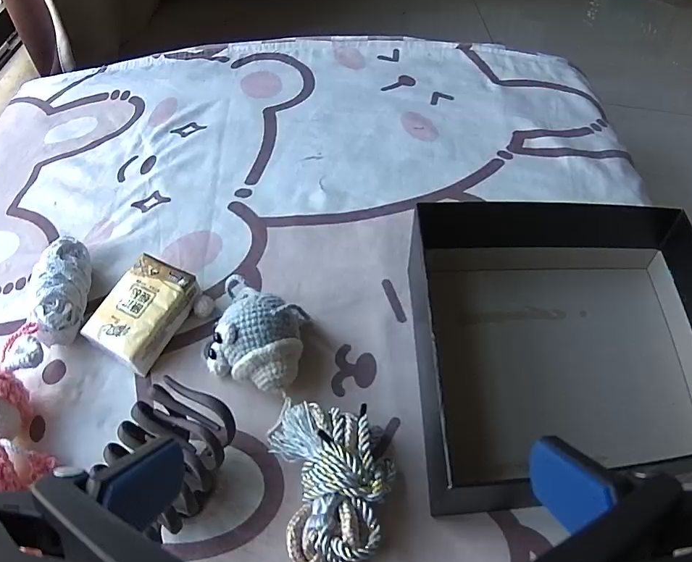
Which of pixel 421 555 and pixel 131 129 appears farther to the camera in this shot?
pixel 131 129

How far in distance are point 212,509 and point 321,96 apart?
406 mm

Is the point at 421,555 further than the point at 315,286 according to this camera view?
No

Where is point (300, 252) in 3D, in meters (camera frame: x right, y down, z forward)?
(-0.033, -0.021, 0.387)

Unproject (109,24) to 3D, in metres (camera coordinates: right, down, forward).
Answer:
(-0.547, -0.597, 1.062)

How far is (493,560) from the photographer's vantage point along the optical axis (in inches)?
9.84

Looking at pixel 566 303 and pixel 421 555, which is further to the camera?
pixel 566 303

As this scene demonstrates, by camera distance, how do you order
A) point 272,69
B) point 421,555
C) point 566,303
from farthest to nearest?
point 272,69 > point 566,303 > point 421,555

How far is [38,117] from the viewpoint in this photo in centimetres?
48.7

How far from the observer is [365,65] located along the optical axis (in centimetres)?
57.0

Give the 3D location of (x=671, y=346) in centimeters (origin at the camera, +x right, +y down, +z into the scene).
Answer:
(23.3, 4.4, 33.4)

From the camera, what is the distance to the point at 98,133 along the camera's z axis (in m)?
0.475

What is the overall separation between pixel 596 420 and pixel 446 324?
0.116 meters

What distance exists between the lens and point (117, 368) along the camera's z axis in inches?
12.44

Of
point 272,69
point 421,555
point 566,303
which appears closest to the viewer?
point 421,555

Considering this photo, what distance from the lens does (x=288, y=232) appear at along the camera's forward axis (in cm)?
39.9

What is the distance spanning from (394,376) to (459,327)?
57 millimetres

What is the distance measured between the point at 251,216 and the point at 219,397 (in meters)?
0.155

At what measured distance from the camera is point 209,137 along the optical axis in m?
0.470

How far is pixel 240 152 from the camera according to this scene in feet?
1.502

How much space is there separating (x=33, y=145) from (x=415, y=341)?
414mm

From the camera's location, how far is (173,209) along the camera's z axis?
16.03 inches

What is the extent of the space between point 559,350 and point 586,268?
0.084 meters
